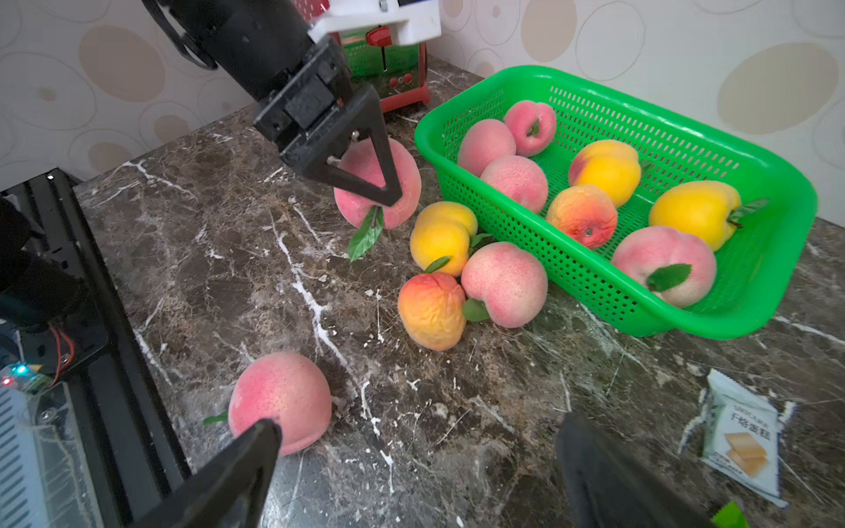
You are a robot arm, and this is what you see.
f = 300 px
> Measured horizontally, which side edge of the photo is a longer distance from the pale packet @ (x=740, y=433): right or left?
Left.
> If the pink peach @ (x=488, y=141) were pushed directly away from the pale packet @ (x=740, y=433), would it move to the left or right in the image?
Left.
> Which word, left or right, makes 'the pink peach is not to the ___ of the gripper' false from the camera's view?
Right.
